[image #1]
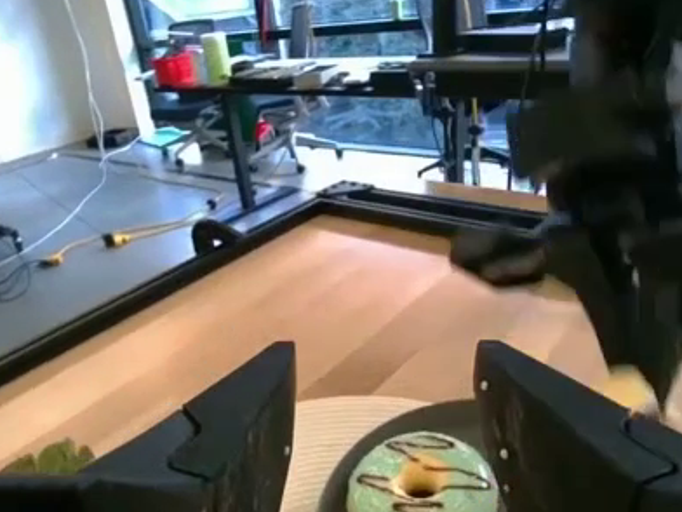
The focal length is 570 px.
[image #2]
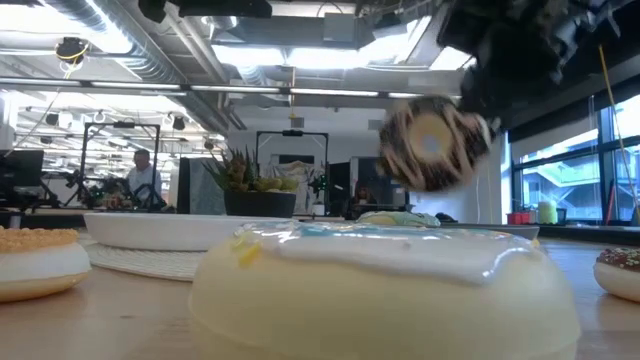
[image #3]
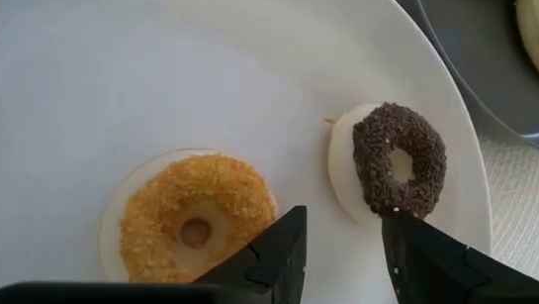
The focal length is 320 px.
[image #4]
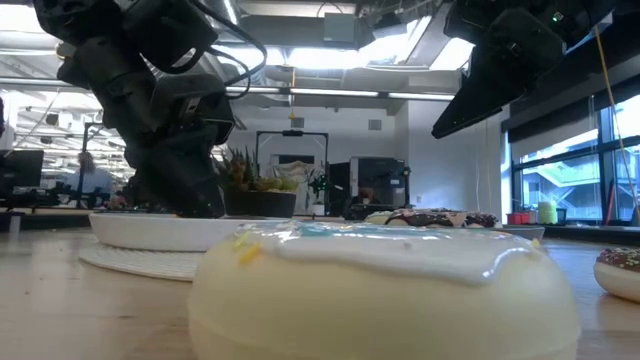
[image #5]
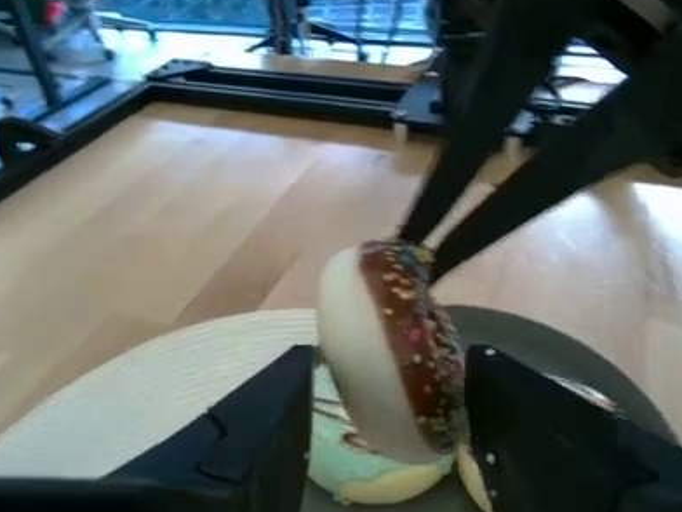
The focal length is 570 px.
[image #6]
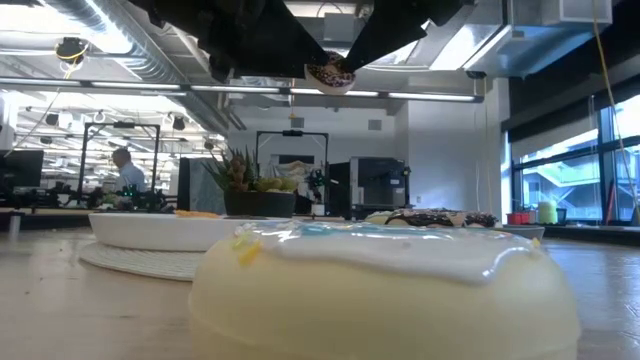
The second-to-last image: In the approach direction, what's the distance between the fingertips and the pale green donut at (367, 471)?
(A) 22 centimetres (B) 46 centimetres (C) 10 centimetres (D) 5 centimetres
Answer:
C
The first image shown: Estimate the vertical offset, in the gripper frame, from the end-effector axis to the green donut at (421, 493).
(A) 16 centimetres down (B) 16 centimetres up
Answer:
A
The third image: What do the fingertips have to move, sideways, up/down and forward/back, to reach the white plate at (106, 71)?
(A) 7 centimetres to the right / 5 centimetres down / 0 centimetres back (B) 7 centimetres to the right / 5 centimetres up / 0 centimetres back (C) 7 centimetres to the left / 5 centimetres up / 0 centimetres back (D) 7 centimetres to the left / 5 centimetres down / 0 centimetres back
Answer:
C
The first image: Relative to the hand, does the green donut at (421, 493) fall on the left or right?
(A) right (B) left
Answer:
A
